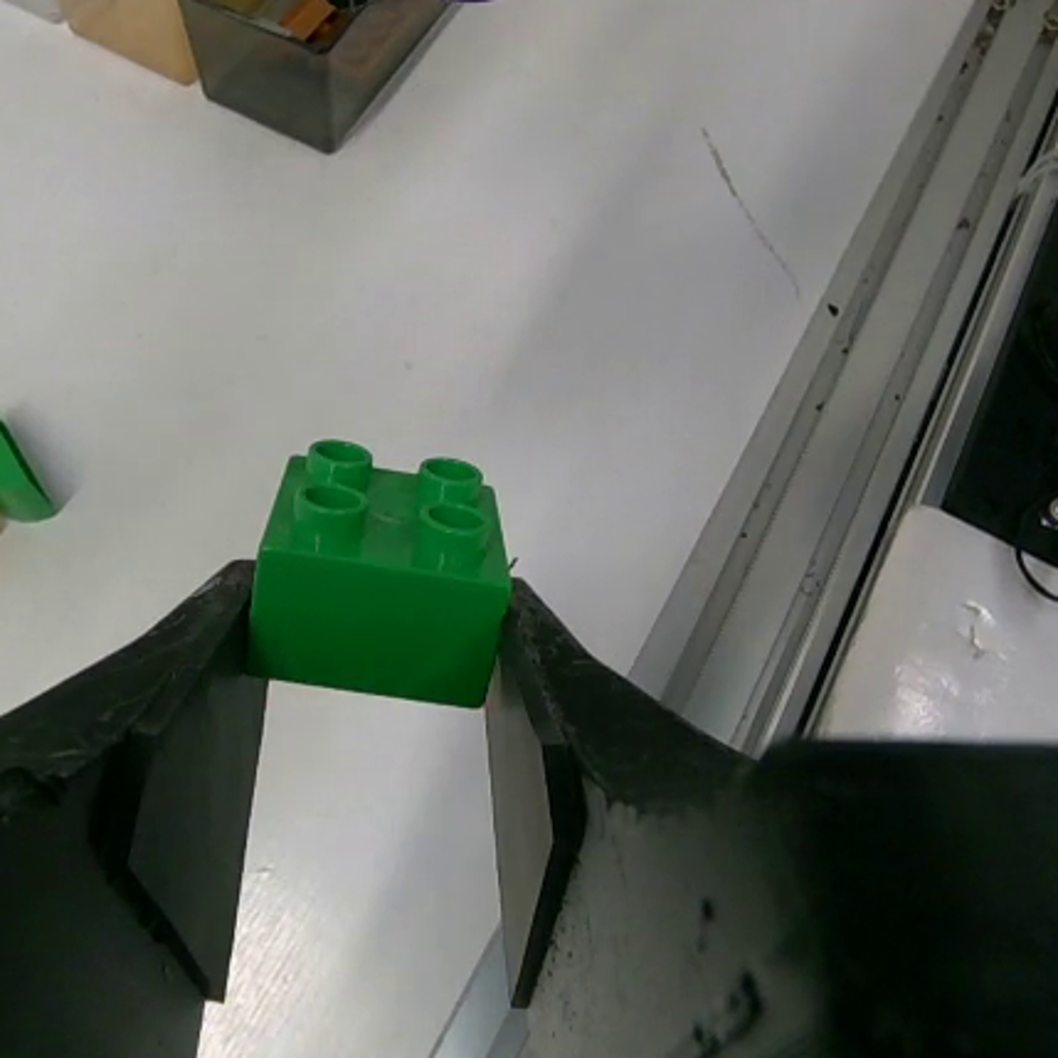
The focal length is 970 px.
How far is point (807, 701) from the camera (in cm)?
36.4
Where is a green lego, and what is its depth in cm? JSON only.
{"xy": [383, 588], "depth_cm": 11.9}
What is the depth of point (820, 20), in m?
0.49
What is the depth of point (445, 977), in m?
0.31
